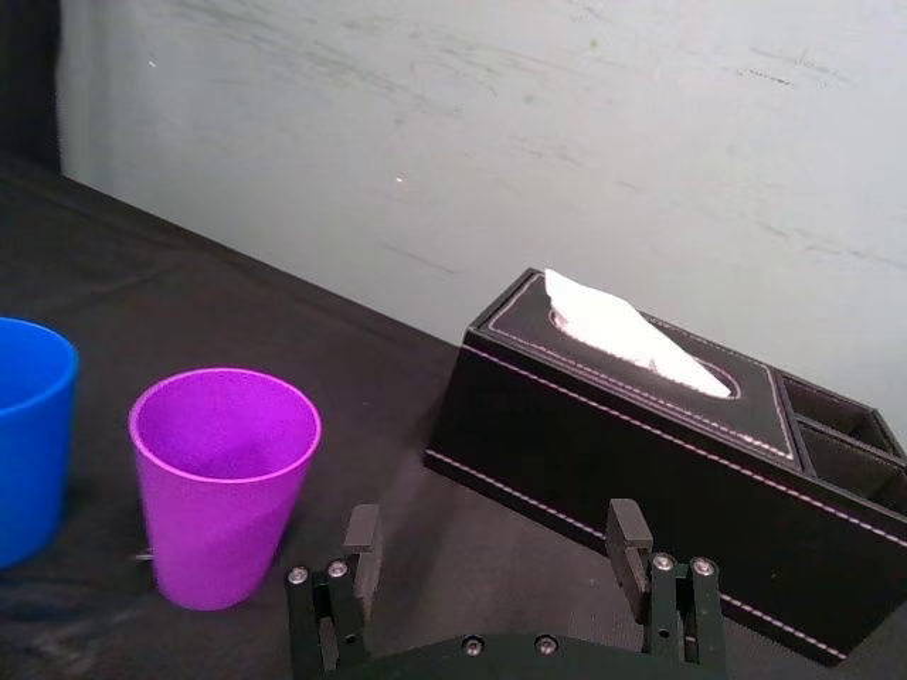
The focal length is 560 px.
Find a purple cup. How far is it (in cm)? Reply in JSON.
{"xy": [224, 438], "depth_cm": 23.7}
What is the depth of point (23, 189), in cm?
49.1
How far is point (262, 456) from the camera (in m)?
0.243
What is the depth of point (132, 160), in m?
0.842
